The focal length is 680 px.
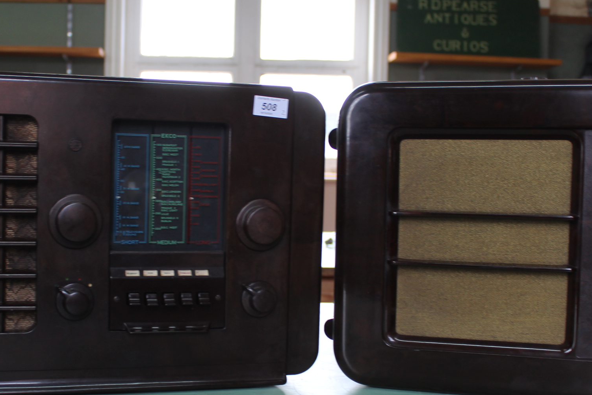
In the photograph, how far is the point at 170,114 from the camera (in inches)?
23.6

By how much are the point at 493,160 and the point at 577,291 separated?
0.13 m

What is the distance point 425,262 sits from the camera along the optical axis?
0.63 m

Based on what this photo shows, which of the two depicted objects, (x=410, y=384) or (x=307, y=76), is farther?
(x=307, y=76)

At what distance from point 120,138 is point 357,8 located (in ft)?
12.7

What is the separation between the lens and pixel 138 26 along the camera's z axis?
13.6 feet

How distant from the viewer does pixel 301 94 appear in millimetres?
629

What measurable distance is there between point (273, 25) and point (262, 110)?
12.3 ft

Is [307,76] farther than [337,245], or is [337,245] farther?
[307,76]

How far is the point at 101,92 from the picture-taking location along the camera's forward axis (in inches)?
22.8

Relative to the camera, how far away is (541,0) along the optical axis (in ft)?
13.8

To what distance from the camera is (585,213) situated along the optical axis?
0.59m

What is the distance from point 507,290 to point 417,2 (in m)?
3.73

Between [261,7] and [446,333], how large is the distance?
381cm

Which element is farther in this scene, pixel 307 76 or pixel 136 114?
pixel 307 76

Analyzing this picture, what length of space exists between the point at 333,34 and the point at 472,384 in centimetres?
385

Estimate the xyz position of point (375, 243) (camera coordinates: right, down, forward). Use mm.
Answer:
(72, 42, 626)

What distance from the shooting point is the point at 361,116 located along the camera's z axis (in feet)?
2.07

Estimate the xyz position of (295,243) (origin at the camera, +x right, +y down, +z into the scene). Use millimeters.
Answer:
(-1, 43, 627)

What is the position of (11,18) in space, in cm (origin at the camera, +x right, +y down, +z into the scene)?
(-164, -103, 392)

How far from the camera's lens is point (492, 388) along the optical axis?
600 mm
